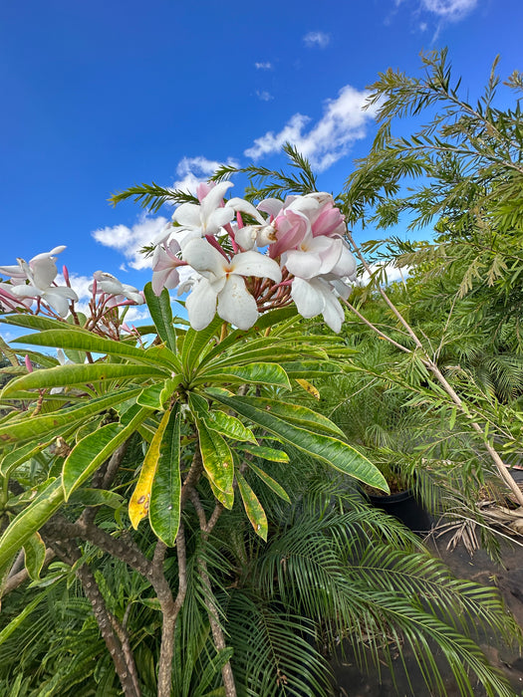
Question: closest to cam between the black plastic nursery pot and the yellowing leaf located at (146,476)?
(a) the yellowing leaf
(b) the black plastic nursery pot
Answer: a

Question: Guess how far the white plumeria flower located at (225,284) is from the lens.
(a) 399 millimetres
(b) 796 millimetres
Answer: a

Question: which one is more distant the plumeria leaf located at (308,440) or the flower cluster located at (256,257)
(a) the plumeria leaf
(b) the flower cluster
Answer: a

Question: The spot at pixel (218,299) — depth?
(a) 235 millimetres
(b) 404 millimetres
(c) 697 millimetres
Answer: b

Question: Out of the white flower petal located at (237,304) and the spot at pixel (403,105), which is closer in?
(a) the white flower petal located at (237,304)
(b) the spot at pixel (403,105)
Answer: a

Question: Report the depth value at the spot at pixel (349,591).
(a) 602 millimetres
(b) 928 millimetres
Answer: b

